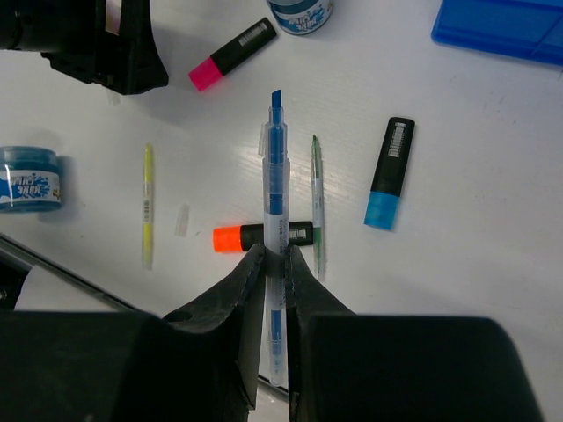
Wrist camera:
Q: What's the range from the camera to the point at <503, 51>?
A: From the viewpoint of this photo, the point at <503, 51> is 30.3 cm away.
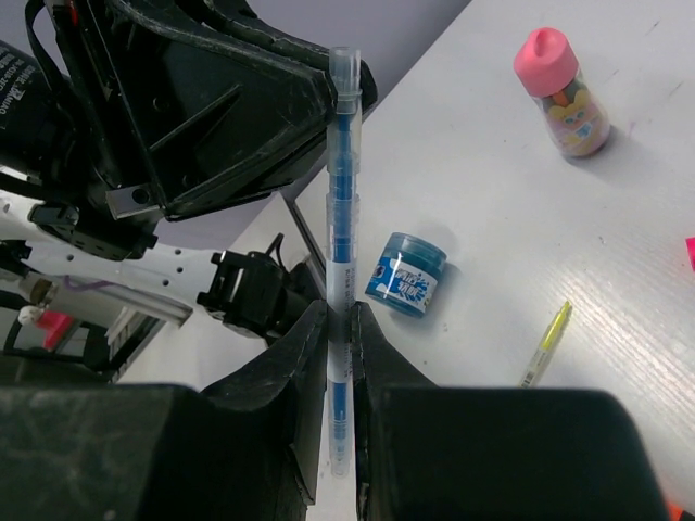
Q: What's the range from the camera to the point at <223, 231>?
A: From the viewpoint of this photo, the point at <223, 231> is 77.0 cm away.
